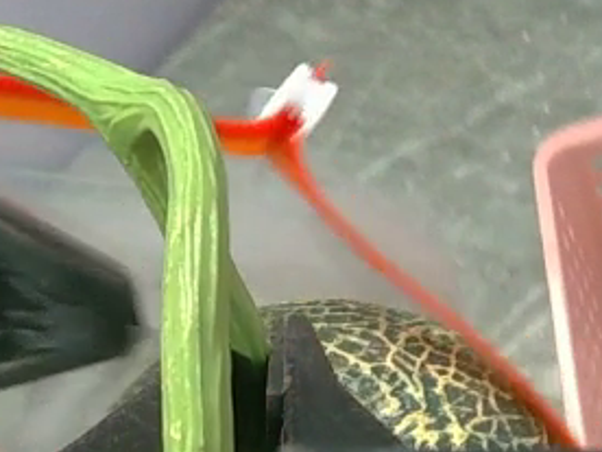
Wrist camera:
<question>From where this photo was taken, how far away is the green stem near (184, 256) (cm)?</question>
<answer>8.7 cm.</answer>
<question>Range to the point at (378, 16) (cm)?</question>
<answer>56.6 cm.</answer>
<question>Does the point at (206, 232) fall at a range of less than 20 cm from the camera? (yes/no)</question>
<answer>Yes.</answer>
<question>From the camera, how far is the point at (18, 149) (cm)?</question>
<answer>62.2 cm.</answer>
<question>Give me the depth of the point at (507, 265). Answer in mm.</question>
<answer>414 mm.</answer>
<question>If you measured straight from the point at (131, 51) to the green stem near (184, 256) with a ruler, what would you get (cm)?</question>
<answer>60.1 cm.</answer>
